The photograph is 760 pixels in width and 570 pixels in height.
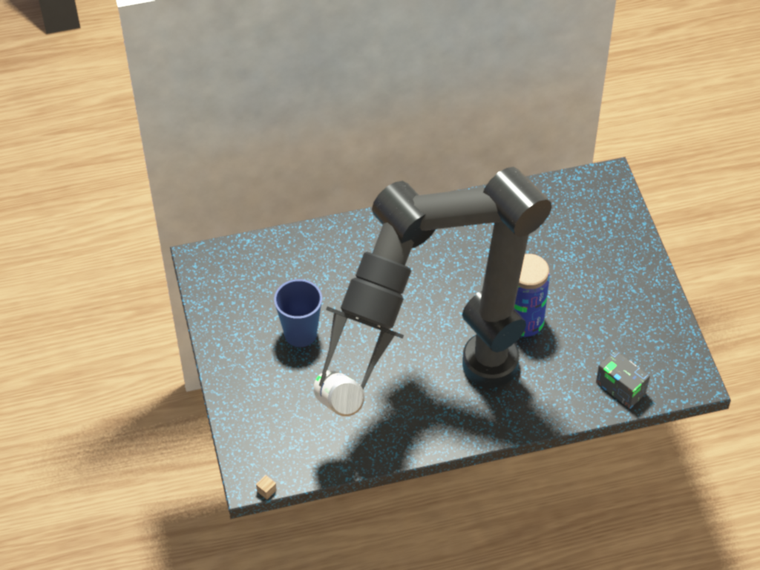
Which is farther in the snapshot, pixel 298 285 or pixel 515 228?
pixel 298 285

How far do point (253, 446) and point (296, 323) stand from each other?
0.204m

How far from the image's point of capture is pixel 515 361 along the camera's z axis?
2.738 meters

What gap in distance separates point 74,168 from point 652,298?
1.572 meters

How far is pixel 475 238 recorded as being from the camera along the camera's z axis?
292.6 centimetres

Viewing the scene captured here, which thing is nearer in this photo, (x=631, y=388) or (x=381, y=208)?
(x=381, y=208)

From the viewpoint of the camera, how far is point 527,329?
2.784m

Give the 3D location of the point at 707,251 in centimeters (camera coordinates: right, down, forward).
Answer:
(70.7, -7.1, 376.0)

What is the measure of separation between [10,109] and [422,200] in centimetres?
178.8

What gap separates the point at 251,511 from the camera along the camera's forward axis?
2.645 meters

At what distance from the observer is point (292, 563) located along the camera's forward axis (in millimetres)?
3327

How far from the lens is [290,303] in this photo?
2.789 meters

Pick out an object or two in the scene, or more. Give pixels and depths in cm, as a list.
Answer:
- box (623,378): 269.9 cm
- jar (533,293): 270.6 cm

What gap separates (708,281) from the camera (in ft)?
12.182

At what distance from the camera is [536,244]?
9.572ft

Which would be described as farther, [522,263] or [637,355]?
[637,355]

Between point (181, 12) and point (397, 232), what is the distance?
526 mm

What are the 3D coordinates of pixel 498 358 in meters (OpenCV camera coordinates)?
(0.185, 0.115, 2.717)
